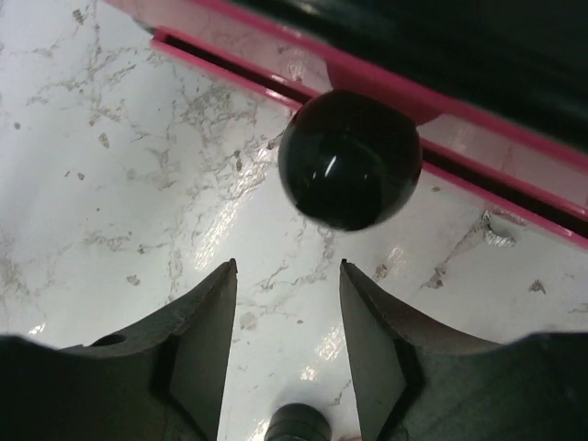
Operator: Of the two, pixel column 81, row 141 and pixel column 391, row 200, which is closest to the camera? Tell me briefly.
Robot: It's pixel column 391, row 200.
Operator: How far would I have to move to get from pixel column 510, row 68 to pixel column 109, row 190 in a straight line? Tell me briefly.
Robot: Around 0.271 m, point to point.
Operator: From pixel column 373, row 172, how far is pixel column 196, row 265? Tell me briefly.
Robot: Roughly 0.211 m.
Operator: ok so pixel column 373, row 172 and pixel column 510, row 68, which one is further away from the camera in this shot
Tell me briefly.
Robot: Pixel column 373, row 172 is deeper.
